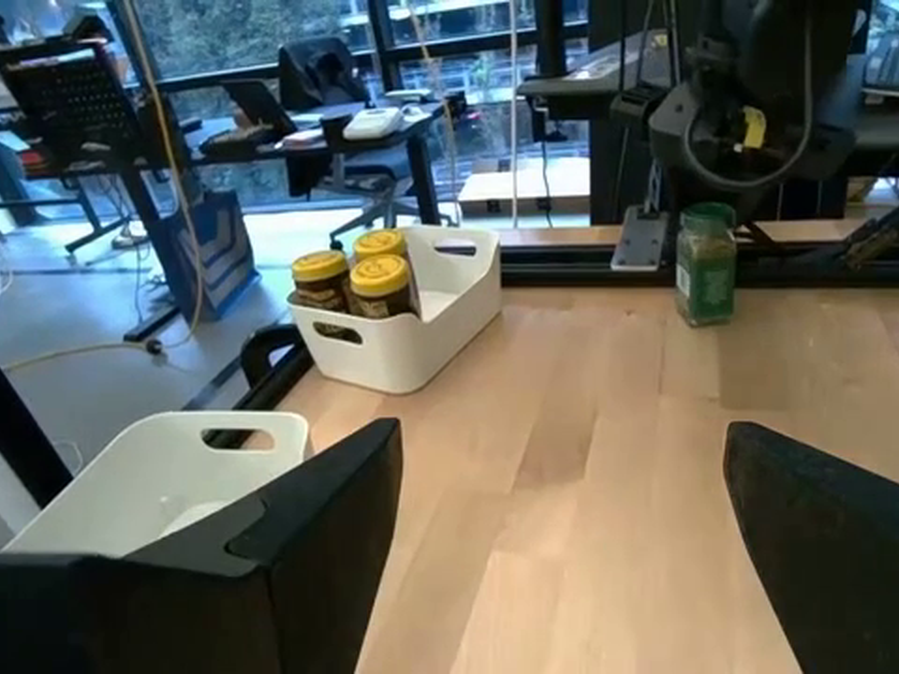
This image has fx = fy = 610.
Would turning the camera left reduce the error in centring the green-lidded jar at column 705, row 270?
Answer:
no
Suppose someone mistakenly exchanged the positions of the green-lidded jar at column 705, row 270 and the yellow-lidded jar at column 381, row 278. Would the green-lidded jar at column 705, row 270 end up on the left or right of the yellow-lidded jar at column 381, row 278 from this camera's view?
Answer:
left
